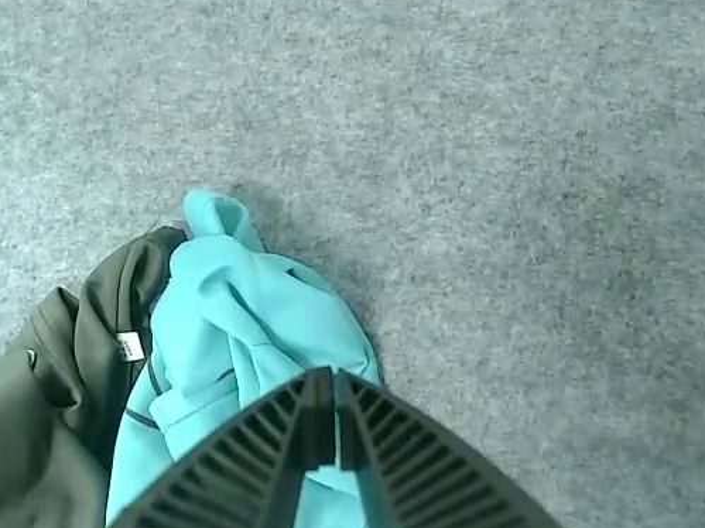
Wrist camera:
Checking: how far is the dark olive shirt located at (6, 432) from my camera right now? 10.8 inches
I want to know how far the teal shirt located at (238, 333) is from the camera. 10.8 inches
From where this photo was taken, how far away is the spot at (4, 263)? 14.2 inches
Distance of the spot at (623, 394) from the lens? 11.8 inches
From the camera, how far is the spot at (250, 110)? 14.2 inches
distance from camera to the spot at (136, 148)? 14.4 inches
